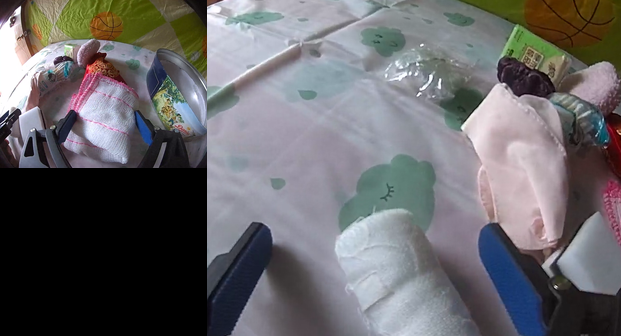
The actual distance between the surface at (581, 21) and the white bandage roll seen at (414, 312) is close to 46.2 centimeters.
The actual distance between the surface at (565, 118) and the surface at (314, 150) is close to 16.7 centimeters.
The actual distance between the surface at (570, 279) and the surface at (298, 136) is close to 16.5 centimeters.
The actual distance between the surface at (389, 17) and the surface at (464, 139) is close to 20.6 centimeters.
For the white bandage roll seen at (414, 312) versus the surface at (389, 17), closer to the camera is the white bandage roll seen at (414, 312).
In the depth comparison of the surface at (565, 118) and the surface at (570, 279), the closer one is the surface at (570, 279).
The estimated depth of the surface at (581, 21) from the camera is 33.5 centimeters.
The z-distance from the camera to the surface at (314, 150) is 15.0 centimeters.
